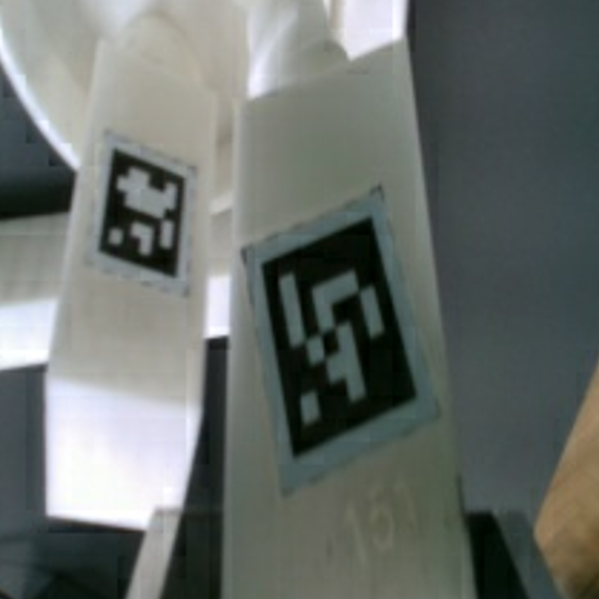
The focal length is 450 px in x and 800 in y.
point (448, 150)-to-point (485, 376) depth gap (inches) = 3.0
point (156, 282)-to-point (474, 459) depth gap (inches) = 8.3
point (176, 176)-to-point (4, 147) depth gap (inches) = 2.2
